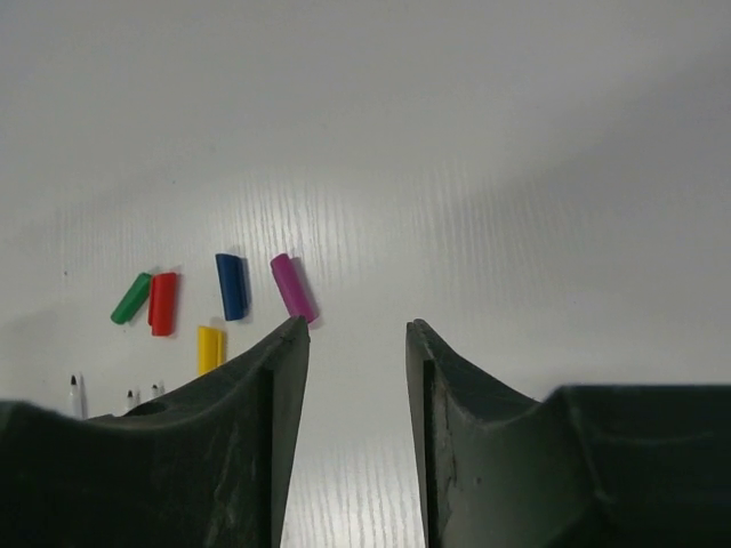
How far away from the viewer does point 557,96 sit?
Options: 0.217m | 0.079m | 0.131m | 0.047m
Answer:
0.217m
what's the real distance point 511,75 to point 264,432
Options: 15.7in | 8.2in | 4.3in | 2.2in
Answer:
8.2in
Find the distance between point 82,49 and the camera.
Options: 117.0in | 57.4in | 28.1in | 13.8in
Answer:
13.8in
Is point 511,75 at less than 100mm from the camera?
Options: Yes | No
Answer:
No
